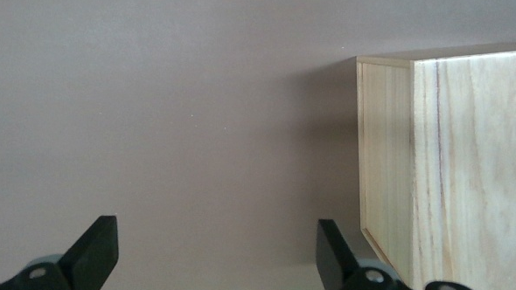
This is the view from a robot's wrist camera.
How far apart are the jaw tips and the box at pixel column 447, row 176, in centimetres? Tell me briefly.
approx 38.6 cm
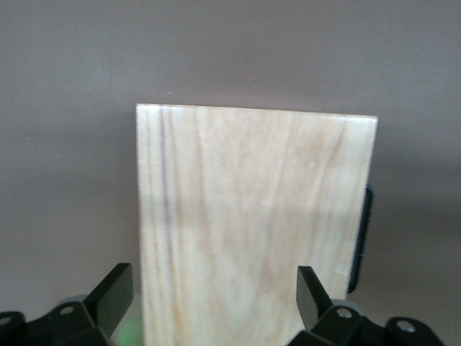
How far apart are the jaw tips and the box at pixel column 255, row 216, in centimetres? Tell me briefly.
approx 16.7 cm
